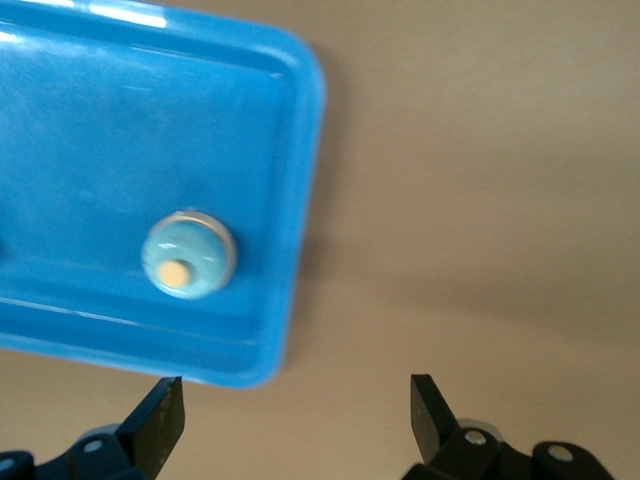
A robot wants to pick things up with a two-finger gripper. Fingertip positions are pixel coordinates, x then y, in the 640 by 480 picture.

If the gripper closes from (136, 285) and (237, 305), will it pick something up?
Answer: No

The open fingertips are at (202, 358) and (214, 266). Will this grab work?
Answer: No

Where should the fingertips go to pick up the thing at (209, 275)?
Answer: [[149, 211], [238, 288]]

